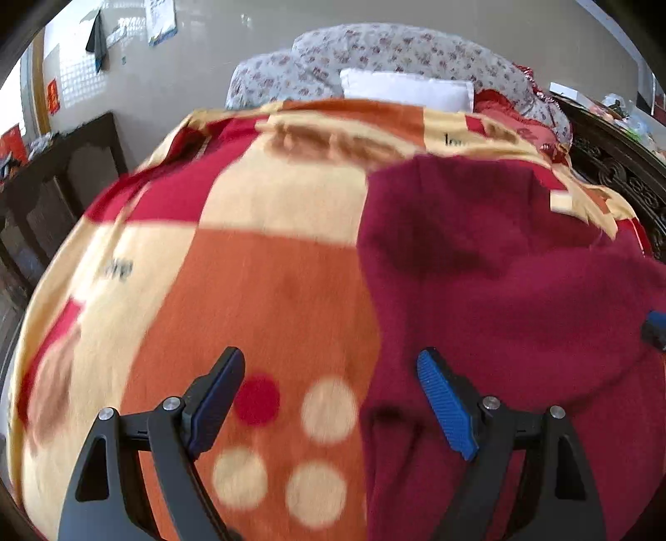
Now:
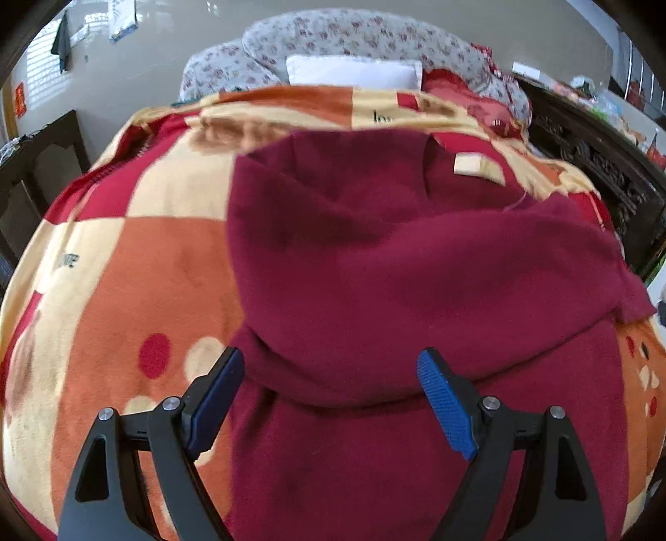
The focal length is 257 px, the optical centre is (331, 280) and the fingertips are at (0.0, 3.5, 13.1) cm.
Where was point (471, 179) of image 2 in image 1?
[564, 217]
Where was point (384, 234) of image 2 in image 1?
[502, 266]
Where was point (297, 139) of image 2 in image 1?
[423, 163]
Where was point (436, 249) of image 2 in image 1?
[552, 286]
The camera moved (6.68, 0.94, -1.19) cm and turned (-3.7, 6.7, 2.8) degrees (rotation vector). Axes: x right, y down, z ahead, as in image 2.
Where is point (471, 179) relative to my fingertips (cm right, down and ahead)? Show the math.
Match in image 1: (564, 217)
Lens distortion: too large to triangulate
Depth by eye ≈ 18.4 cm
Right of the camera ≈ 12.0 cm
Down from the camera ≈ -8.6 cm
From the fingertips = (right, down, depth) - fingertips = (12.0, -8.6, 18.4) - (0.0, 3.5, 13.1) = (12.0, -12.1, 5.3) cm
Between the fingers? no
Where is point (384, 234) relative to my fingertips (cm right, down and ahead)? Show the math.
Match in image 1: (502, 266)
Lens distortion: too large to triangulate
Depth by eye ≈ 17.9 cm
Right of the camera = (x - centre x) × depth / focal length = (384 - 331) × 17.9 / 257 = 3.7 cm
Down from the camera = (y - centre y) × depth / focal length = (234 - 280) × 17.9 / 257 = -3.2 cm
From the fingertips = (right, down, depth) - fingertips = (3.7, -3.2, 17.9) - (0.0, 3.5, 13.1) = (3.7, -6.7, 4.8) cm
Between the fingers? no
